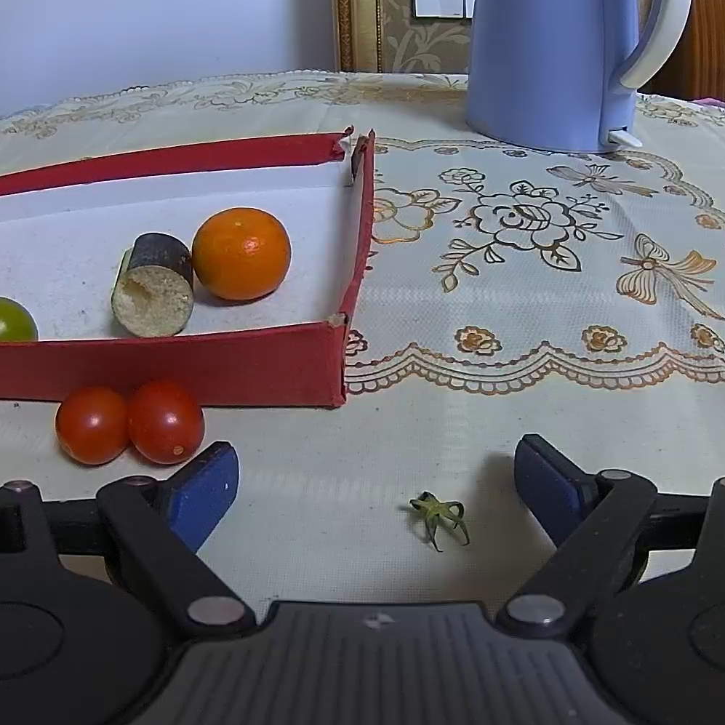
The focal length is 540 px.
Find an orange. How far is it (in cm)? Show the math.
Position in the image: (239, 254)
Edge pixels: (191, 254), (290, 254)
Span in the image = 290 - 191 = 99 px
True span ~ 4.2 cm
Depth = focal length * true span / span in the image = 540 * 4.2 / 99 = 22.9 cm
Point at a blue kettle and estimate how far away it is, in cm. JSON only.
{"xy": [558, 63], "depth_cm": 35.2}
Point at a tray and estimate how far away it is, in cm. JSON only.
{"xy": [41, 237], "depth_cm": 29.3}
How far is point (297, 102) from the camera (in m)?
0.512
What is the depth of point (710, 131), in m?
0.466
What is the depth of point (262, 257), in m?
0.218
